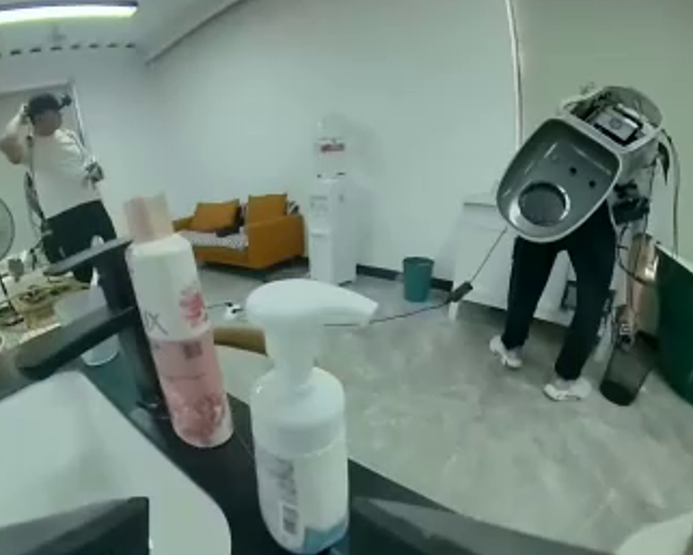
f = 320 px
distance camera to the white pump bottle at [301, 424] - 5.1 inches.
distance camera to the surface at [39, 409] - 11.6 inches.
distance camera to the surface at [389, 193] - 104.6 inches.
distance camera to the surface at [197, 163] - 143.7 inches.
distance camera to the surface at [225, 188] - 139.1 inches.
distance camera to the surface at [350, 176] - 109.2 inches.
